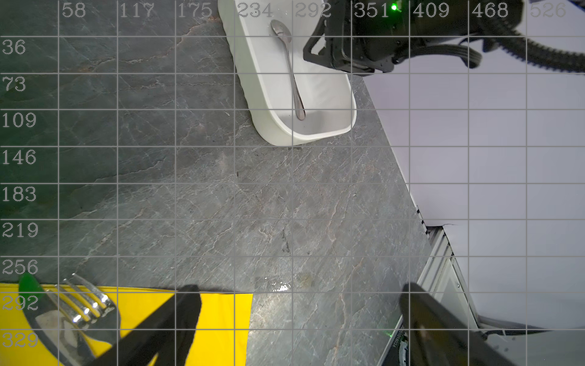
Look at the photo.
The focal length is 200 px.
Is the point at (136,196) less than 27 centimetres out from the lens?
Yep
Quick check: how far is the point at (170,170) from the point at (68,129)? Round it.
Approximately 8 centimetres.
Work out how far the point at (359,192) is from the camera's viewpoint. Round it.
I'd estimate 39 centimetres.
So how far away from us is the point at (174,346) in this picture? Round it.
Somewhere near 8 centimetres.
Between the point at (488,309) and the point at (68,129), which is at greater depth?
The point at (488,309) is more distant.
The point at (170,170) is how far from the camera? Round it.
22 centimetres, roughly.
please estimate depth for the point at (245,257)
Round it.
Somewhere near 25 centimetres.
